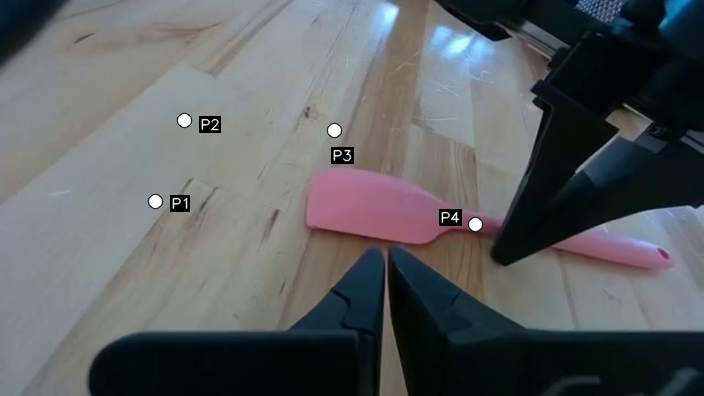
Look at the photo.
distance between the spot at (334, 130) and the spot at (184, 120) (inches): 2.9
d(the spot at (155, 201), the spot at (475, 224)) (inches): 5.5
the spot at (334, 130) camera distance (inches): 7.5
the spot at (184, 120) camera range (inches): 6.4
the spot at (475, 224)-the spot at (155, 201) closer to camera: spot at (155, 201)
